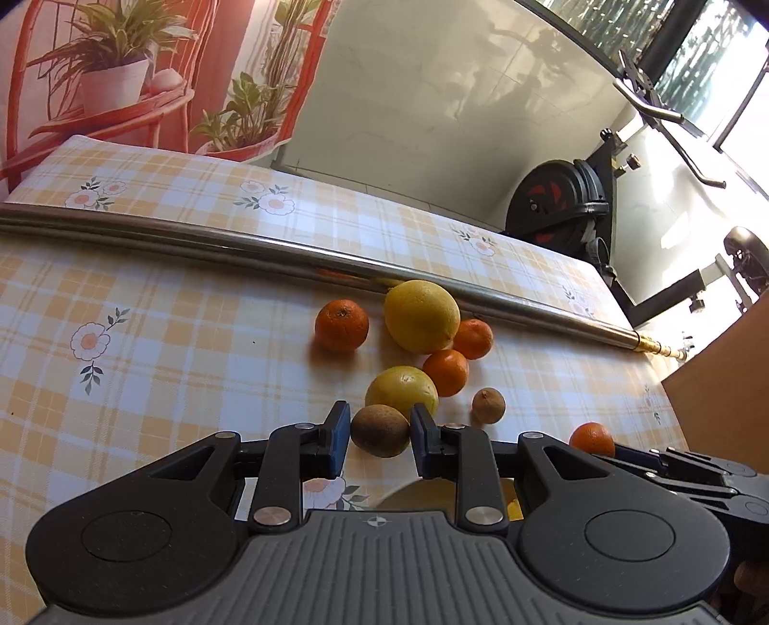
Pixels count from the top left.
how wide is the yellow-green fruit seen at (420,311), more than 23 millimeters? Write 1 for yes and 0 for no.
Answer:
1
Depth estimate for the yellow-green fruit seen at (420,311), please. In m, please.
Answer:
The camera is 0.262 meters from the yellow-green fruit seen at (420,311).
